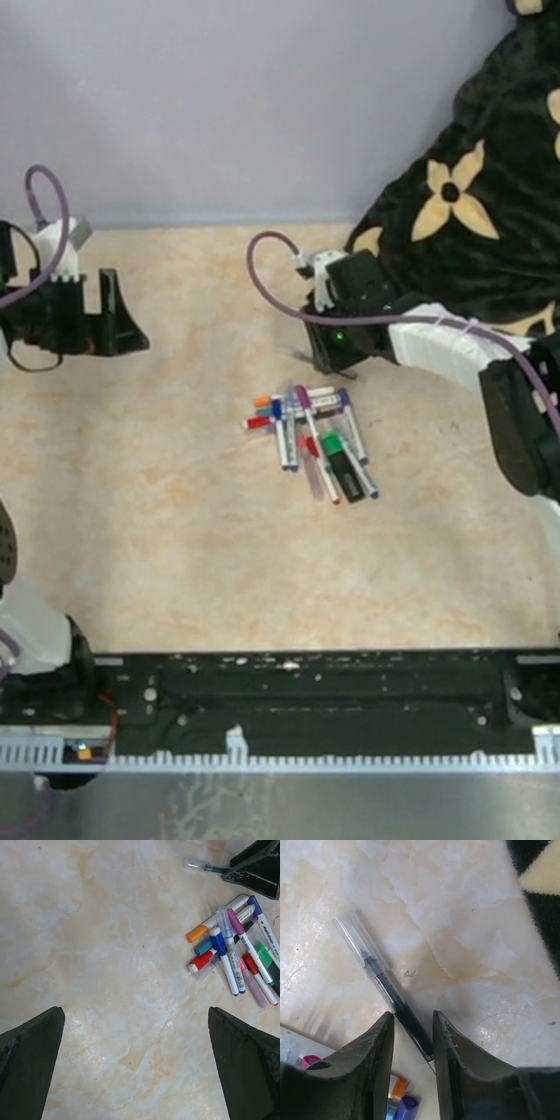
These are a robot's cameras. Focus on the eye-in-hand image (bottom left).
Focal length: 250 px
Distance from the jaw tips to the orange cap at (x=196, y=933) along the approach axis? 18.6 centimetres
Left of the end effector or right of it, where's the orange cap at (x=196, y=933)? Right
